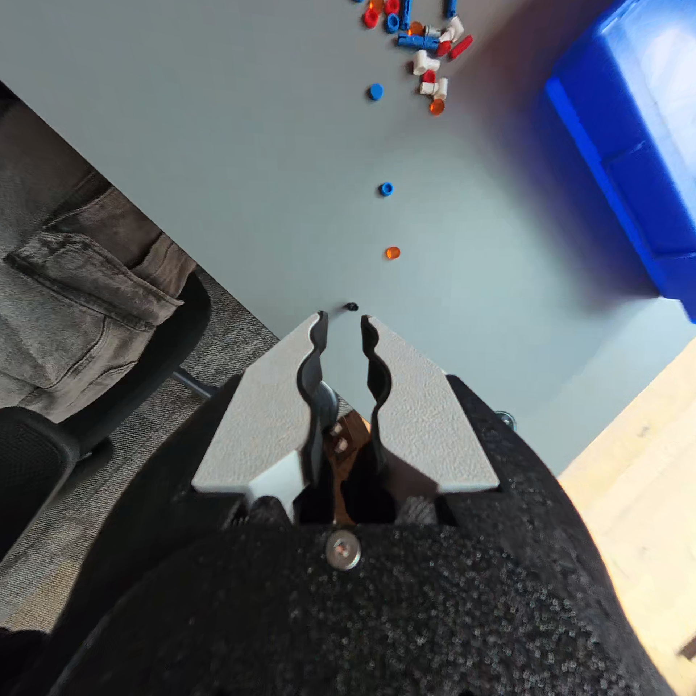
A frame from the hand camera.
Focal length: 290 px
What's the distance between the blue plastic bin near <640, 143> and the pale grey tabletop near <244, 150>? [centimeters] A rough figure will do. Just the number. 22
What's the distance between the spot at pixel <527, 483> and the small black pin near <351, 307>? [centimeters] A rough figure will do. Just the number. 15
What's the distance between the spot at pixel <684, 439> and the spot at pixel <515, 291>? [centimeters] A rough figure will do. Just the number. 186
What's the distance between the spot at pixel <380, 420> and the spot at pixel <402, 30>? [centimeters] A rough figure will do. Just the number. 23
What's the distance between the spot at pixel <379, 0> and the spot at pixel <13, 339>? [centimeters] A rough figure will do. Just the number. 37
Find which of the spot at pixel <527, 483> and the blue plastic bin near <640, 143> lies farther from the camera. blue plastic bin near <640, 143>
